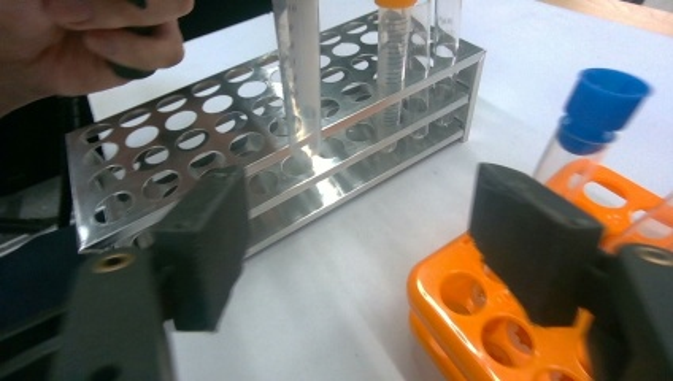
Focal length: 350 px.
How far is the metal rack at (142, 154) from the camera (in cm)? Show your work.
Real size ≈ 24.1 cm
Edge pixels: (78, 227), (481, 64)
Apparent size = sqrt((481 - 78)^2 + (227 - 64)^2) = 435 px
Distance = focal length * real size / apparent size = 350 * 24.1 / 435 = 19.4 cm
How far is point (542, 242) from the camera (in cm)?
7.5
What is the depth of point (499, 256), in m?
0.090
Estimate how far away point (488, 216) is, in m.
0.094
